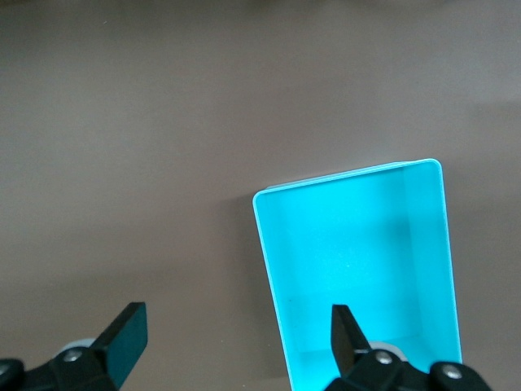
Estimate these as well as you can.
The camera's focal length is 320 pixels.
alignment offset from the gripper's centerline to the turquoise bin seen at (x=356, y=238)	6.6 inches to the right and 1.9 inches down
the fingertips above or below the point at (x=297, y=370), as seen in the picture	above
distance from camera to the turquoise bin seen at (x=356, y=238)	20.2 inches
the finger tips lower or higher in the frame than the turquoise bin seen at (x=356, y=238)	lower
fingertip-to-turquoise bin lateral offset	6.6 inches to the right
